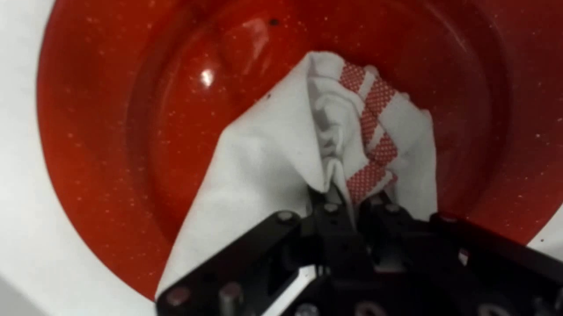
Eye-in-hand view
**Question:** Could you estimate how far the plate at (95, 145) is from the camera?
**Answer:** 6.5 inches

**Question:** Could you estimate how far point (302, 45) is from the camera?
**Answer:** 6.0 inches

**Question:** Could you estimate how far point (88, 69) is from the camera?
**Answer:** 5.7 inches

